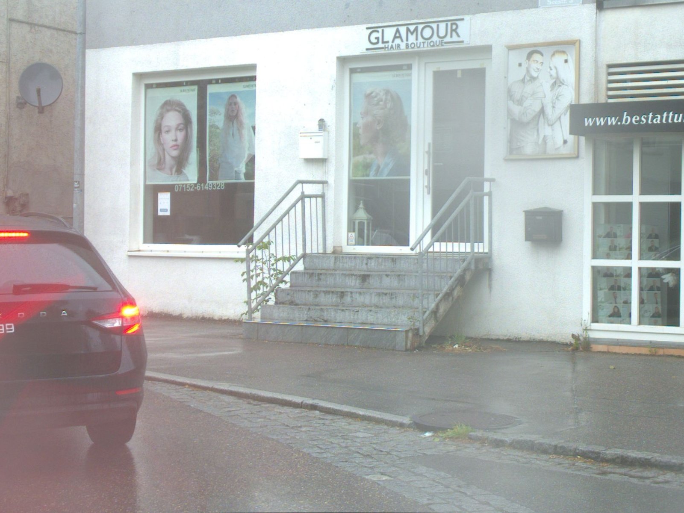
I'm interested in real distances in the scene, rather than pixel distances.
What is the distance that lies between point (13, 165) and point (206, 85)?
4.57m

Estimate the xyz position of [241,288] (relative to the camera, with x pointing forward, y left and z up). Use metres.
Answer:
(18.60, 1.28, -0.41)

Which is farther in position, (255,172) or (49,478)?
(255,172)

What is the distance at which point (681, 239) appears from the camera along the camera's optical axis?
57.6 feet

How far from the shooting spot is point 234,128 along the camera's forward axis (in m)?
19.0

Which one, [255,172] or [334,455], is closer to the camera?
[334,455]

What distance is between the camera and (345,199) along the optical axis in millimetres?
17649

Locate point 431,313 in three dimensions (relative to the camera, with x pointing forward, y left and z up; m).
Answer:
(15.17, -0.93, -0.59)

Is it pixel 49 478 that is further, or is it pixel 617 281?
pixel 617 281

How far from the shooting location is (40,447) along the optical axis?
8.11m

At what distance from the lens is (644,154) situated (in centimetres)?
1585

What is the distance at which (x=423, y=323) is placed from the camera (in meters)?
15.2

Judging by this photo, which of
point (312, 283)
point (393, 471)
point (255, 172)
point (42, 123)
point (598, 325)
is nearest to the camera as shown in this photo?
point (393, 471)

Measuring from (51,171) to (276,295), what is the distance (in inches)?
299

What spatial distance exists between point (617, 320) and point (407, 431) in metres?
5.72

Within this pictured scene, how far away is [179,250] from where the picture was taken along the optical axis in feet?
63.9

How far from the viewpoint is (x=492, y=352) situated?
1531cm

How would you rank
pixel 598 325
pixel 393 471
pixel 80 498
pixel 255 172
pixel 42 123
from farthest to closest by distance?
pixel 42 123
pixel 255 172
pixel 598 325
pixel 393 471
pixel 80 498

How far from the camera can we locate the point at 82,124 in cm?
2369

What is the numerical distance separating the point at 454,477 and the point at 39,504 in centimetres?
241

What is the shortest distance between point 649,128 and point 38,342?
27.6 ft

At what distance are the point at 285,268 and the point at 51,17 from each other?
7.27 m

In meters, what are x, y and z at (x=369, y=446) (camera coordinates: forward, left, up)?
(9.67, -0.18, -1.24)
